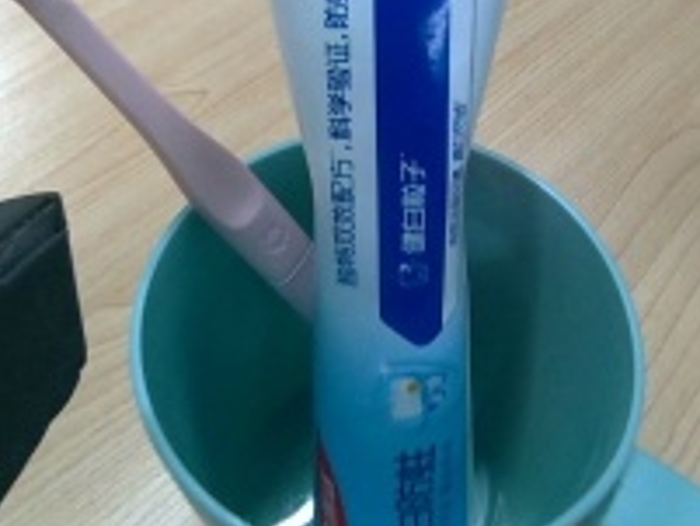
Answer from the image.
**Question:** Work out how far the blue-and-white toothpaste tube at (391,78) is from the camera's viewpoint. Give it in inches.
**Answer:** About 4.3 in

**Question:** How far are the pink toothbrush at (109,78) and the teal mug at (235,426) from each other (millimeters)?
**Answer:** About 96 mm

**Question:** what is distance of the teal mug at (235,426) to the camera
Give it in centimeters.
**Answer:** About 18.7 cm

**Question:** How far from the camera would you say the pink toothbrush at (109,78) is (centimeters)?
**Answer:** About 12.1 cm

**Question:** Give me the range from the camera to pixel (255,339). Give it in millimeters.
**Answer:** About 183 mm

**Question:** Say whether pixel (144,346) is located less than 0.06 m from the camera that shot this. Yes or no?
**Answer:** No

